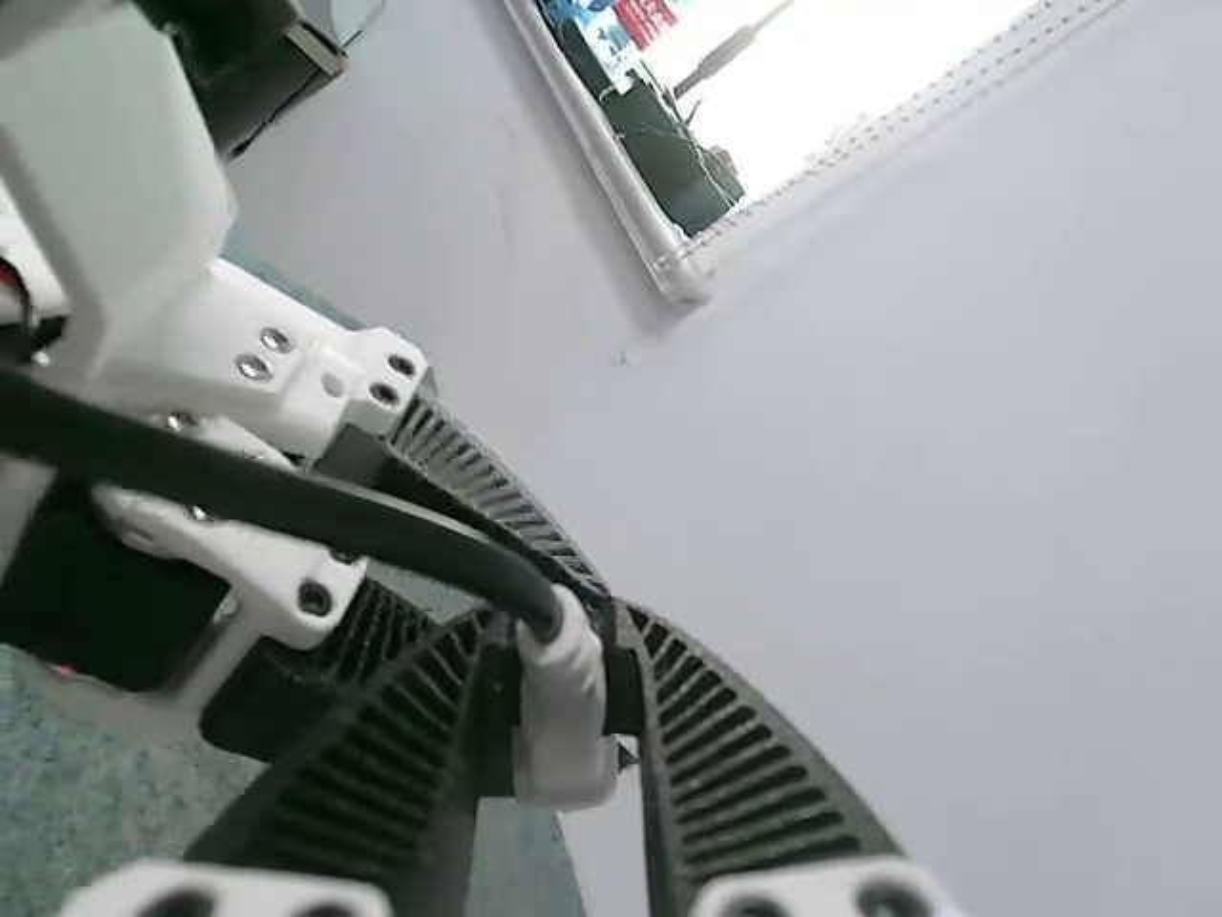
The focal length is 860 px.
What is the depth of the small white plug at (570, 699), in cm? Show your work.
True size ≈ 1.1 cm
Opposite edges: (520, 699), (606, 699)
Size in pixels = 606 − 520 = 86 px
Depth = focal length × true size / size in pixels = 860 × 1.1 / 86 = 11.0 cm
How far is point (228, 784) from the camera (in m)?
0.387
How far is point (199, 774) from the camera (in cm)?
37.8
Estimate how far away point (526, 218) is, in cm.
81.1
